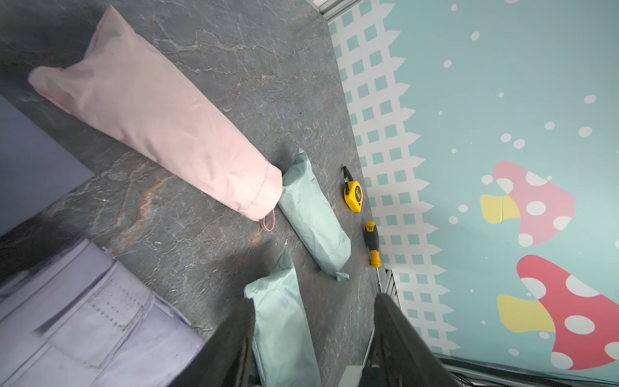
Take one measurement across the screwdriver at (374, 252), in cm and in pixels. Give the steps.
Physical size ≈ 17.7 cm
Edges: (368, 221), (381, 286)
Apparent size = sqrt((381 - 368)^2 + (286 - 221)^2) = 66 px
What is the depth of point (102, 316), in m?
0.11
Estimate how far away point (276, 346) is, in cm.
21.5
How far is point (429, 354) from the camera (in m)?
0.06
